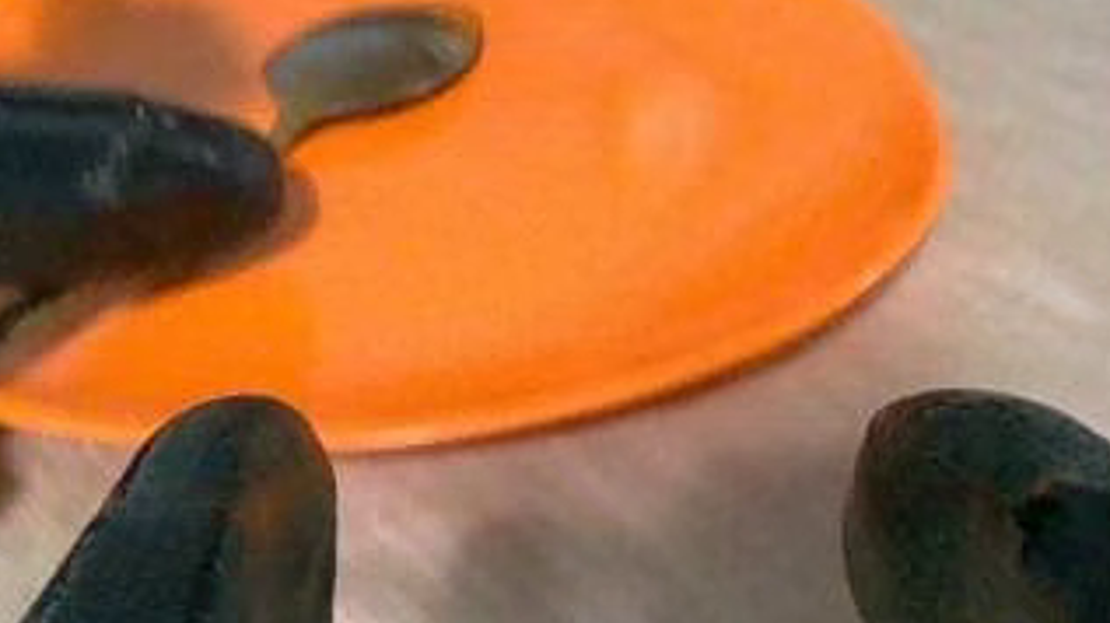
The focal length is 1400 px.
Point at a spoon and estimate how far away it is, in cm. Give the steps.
Location: (372, 57)
Edge pixels: (270, 99), (477, 23)
Span in the image = √((477 - 270)² + (99 - 23)²) = 221 px
Real span ≈ 4.9 cm
Depth = focal length × real span / span in the image = 1400 × 4.9 / 221 = 31.0 cm
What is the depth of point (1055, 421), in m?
0.088
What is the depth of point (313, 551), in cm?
9.4
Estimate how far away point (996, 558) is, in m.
0.079
